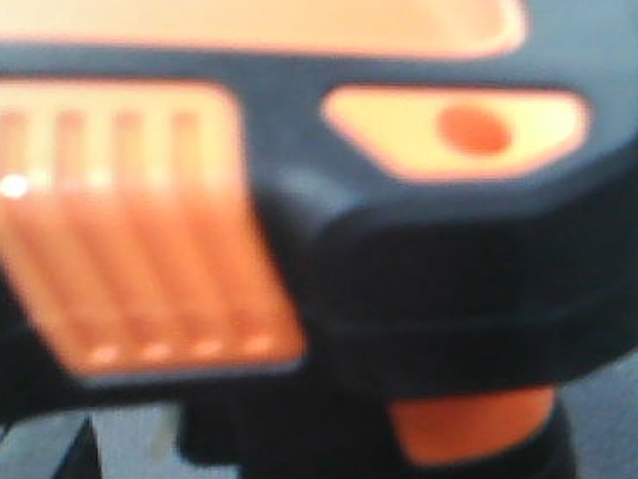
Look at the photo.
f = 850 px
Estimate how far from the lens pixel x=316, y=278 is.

0.076 metres

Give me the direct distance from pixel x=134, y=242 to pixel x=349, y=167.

0.020 metres

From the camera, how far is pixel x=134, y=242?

0.075 metres

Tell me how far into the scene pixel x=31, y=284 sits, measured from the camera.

0.076 metres

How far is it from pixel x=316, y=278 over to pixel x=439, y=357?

0.016 metres

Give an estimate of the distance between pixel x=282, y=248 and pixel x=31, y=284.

0.022 metres

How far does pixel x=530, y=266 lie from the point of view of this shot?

0.079 metres

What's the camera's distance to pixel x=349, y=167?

0.074 metres

